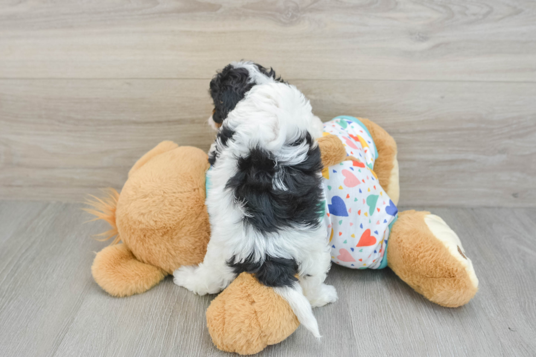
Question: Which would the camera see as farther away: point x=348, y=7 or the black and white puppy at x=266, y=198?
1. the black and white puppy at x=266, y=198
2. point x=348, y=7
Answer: 2. point x=348, y=7

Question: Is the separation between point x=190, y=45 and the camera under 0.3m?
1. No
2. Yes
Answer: 1. No

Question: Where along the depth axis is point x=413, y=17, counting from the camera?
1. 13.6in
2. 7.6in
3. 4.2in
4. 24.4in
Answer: 4. 24.4in

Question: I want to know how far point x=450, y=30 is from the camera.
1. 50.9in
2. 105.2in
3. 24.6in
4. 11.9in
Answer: 3. 24.6in

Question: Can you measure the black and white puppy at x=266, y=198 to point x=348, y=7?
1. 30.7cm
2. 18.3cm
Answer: 1. 30.7cm

